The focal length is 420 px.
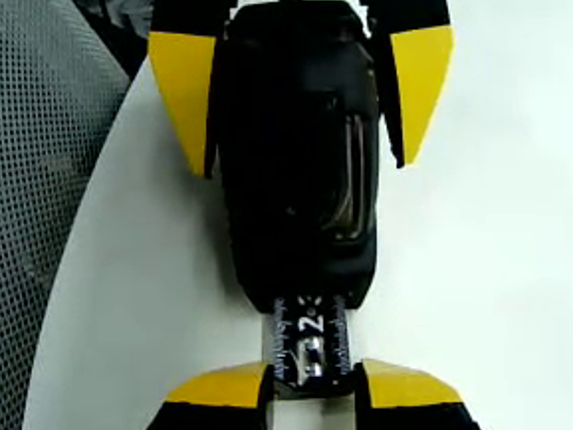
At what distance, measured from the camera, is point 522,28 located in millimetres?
265

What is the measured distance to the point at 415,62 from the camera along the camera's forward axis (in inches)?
4.64

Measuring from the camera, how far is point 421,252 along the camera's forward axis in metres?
0.158

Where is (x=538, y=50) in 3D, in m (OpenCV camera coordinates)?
(0.180, -0.113, 0.245)

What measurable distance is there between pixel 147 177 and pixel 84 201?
34 millimetres

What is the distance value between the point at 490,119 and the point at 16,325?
255 mm

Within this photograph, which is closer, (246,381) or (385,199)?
(246,381)

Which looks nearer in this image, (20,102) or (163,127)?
(20,102)

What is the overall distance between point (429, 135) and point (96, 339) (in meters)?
0.175

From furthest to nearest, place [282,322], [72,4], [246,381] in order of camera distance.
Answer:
[72,4] > [282,322] > [246,381]

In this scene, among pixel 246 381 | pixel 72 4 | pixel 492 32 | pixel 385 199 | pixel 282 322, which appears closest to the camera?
pixel 246 381

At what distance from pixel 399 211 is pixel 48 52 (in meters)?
0.199

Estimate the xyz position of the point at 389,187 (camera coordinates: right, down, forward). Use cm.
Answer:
(4.5, -1.2, 17.9)

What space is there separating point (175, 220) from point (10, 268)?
8.3 cm

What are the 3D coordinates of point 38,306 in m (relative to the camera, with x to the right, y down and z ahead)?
(-0.118, 0.046, 0.173)

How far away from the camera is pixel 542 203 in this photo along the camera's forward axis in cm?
16.6

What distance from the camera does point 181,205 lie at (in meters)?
0.182

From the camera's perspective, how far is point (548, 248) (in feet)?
0.497

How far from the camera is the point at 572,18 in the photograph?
0.914 ft

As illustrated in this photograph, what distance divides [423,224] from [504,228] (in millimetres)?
36

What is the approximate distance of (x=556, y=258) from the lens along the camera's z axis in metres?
0.148

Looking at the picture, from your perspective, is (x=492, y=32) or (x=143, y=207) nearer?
(x=143, y=207)

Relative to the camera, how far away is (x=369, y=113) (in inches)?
4.22
